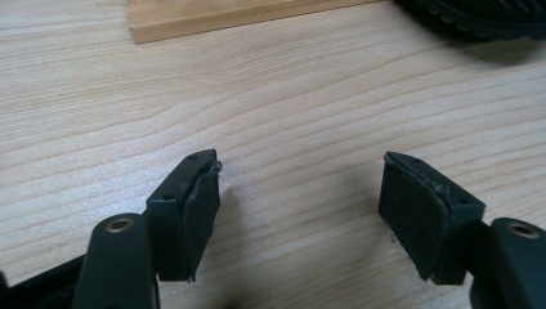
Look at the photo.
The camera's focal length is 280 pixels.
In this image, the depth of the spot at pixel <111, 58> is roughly 5.8 in.
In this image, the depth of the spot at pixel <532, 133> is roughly 5.1 in.
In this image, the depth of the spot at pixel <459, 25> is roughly 5.6 in.
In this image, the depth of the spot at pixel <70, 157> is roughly 4.7 in.
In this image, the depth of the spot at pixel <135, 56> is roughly 5.8 in.
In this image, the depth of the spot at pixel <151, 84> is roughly 5.5 in.
